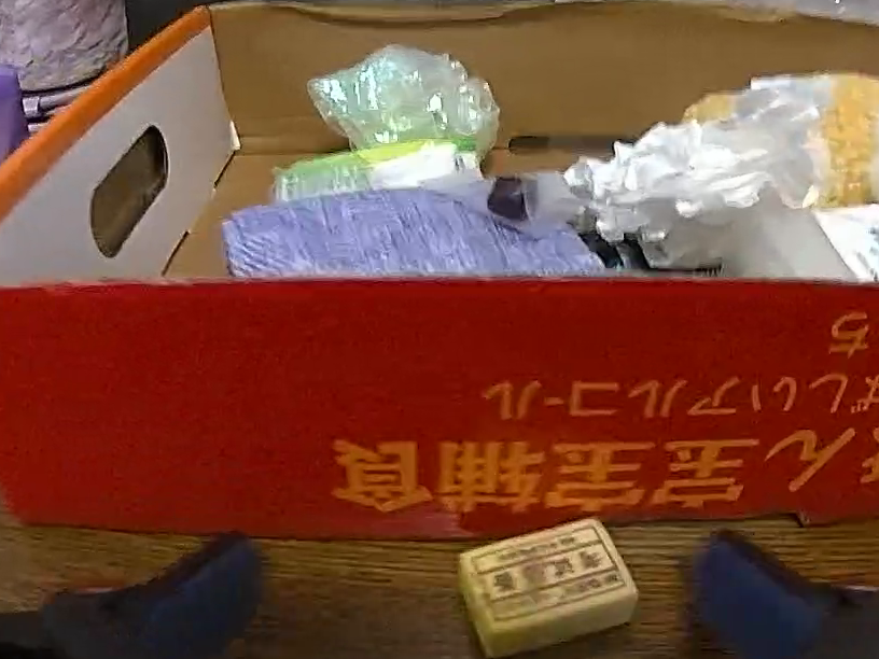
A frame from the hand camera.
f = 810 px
distance camera the yellow block near (547,600)
Use mm. Return JSON.
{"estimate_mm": 151}
How far does the yellow block near (547,600) extend at its longest? Use mm. Return JSON.
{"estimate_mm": 34}
